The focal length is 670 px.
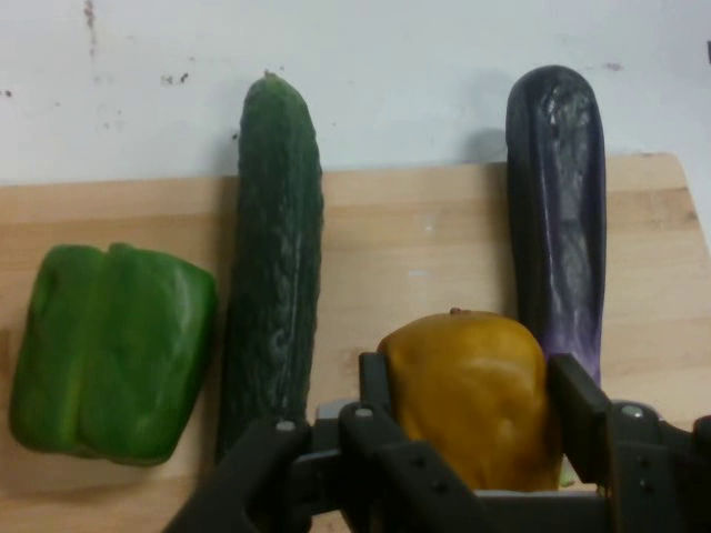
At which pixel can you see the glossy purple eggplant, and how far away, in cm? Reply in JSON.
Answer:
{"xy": [559, 201], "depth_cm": 30.3}

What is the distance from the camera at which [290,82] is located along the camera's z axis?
35.8 centimetres

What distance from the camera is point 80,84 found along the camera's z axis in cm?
34.5

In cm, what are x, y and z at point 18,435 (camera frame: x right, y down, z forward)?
(-11.6, 5.9, 23.3)

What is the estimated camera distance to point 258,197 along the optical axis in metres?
0.27

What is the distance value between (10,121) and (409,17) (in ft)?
0.71

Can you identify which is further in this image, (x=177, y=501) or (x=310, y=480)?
(x=177, y=501)

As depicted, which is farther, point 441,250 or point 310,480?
point 441,250

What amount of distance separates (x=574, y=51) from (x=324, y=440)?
1.059 ft

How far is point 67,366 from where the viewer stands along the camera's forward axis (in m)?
0.23

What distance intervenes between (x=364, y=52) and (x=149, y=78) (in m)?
0.12

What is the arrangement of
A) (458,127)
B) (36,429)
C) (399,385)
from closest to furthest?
(399,385), (36,429), (458,127)

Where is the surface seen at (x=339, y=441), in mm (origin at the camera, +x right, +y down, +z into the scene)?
(-3, 36, 137)

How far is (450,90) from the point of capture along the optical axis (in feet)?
1.21

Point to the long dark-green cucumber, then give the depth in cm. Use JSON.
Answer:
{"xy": [273, 268], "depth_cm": 26.4}

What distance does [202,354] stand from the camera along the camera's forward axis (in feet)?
0.81

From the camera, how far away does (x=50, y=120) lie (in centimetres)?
33.6

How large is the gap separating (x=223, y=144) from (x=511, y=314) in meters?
0.17

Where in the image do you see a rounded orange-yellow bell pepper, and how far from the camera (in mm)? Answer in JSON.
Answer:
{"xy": [476, 408], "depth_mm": 159}

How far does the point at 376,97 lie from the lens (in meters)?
0.36
